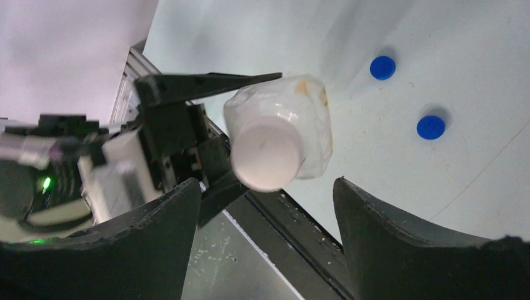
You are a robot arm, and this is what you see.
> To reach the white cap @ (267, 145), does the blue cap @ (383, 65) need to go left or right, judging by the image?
left
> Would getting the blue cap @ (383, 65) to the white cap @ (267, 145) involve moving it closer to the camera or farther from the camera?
closer
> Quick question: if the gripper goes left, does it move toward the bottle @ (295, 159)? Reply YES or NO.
NO
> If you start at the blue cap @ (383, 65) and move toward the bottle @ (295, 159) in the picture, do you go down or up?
down
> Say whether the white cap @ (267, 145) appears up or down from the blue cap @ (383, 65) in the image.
down
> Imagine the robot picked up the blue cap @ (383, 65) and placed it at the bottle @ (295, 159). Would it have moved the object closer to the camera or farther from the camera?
closer
